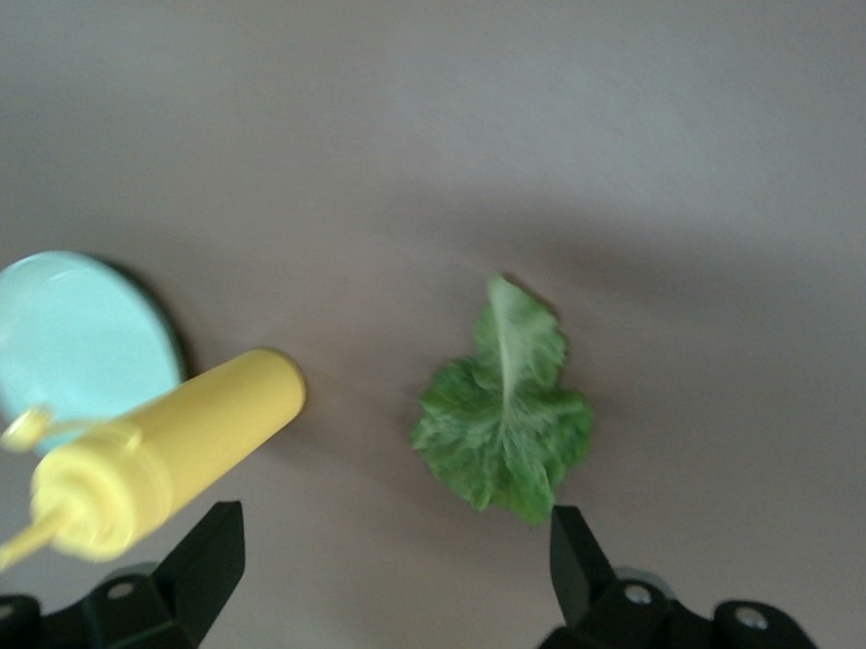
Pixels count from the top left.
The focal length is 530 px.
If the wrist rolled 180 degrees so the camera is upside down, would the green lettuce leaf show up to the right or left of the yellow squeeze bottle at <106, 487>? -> Left.
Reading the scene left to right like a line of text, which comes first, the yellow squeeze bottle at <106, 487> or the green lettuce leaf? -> The yellow squeeze bottle.
